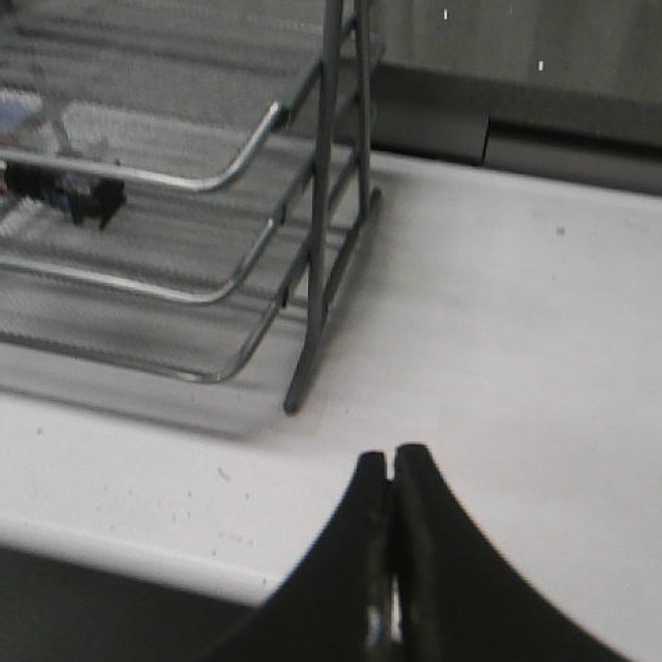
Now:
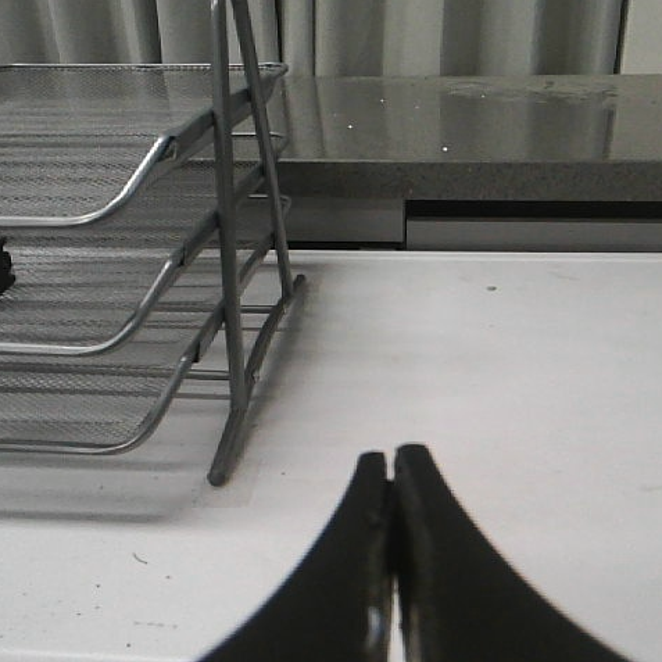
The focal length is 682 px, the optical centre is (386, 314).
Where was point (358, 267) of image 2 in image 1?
[434, 184]
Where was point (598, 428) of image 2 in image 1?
[637, 407]
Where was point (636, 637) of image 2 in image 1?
[631, 616]
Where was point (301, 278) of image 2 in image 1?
[378, 193]
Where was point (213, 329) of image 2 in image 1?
[299, 273]
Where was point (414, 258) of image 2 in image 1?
[489, 183]
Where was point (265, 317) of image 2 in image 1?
[342, 240]
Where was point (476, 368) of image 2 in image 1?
[533, 323]
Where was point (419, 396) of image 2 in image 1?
[476, 346]
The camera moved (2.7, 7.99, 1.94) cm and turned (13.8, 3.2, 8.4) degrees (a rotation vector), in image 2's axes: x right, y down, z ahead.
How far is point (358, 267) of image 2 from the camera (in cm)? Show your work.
Match in image 1: (434, 184)
Lens distortion: small
With the camera's turn undone = (434, 184) rotated by (-13.8, -3.2, -8.4) degrees = (388, 347)
Disparity in y = 347 - 267 = 80 px
Pixels from centre = 347 - 314 = 33 px
Depth = (focal length × move down - pixels from centre × move ahead) / disparity = (682 × 7.99 - 33 × 1.94) / 80 = (5449.18 - 64.02) / 80 = 5385.16 / 80 = 67.3 cm
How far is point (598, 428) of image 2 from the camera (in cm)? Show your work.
Match in image 1: (637, 407)
Lens distortion: small
With the camera's turn undone = (637, 407) rotated by (-13.8, -3.2, -8.4) degrees = (631, 542)
Disparity in y = 542 - 428 = 114 px
Pixels from centre = 542 - 314 = 228 px
Depth = (focal length × move down - pixels from centre × move ahead) / disparity = (682 × 7.99 - 228 × 1.94) / 114 = (5449.18 - 442.32) / 114 = 5006.86 / 114 = 43.9 cm
